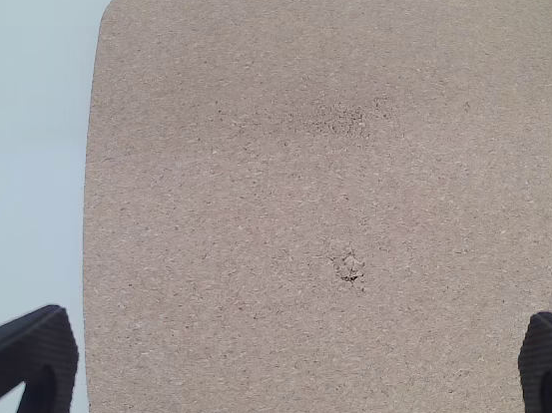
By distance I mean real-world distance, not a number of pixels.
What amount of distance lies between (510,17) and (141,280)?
9.96 inches

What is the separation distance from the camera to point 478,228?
241mm

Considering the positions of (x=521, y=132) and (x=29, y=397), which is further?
(x=521, y=132)

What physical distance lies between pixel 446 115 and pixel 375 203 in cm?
6.2

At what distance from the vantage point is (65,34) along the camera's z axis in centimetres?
29.1

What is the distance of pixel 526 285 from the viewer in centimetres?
23.1

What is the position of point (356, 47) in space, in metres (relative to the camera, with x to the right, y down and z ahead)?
(0.042, -0.084, 0.278)

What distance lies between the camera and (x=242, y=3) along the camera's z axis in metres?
0.291

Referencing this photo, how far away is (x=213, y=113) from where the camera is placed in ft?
0.873

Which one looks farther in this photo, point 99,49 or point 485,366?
point 99,49

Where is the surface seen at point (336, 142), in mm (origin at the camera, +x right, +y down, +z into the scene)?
(29, -30, 258)

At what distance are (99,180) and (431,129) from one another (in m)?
0.165

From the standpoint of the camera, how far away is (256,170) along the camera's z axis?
25.5 cm

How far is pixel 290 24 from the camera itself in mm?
284

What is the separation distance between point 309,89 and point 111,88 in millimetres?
105

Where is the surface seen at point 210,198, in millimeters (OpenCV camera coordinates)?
(-30, -4, 251)

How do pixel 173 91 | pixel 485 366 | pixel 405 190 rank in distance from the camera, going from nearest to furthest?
1. pixel 485 366
2. pixel 405 190
3. pixel 173 91

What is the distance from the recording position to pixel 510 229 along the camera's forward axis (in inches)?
9.47

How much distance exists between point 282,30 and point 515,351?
0.660 feet

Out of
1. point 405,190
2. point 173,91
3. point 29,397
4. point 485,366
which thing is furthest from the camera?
point 173,91

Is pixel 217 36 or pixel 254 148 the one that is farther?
pixel 217 36

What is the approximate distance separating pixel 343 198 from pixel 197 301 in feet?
0.263

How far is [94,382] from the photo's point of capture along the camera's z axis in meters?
0.223
